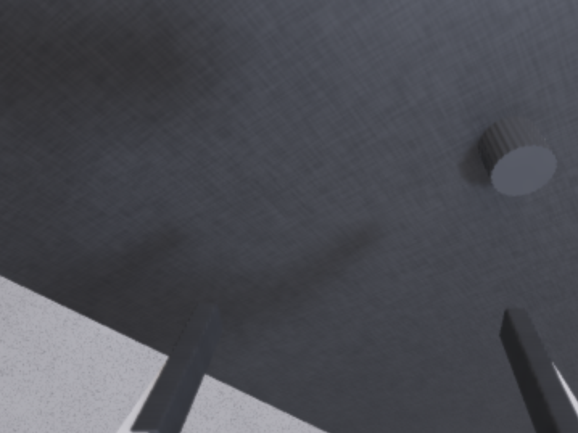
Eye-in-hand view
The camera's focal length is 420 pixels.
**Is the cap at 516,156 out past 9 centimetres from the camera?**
yep

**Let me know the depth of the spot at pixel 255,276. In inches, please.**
About 10.5 inches from the camera.

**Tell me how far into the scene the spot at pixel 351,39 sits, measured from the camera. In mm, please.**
Looks like 157 millimetres.

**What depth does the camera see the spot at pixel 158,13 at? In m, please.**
Around 0.160 metres.

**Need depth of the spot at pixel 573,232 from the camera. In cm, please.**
21.8 centimetres, roughly.

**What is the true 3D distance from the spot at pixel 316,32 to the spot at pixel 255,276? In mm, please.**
Roughly 155 millimetres in a straight line.

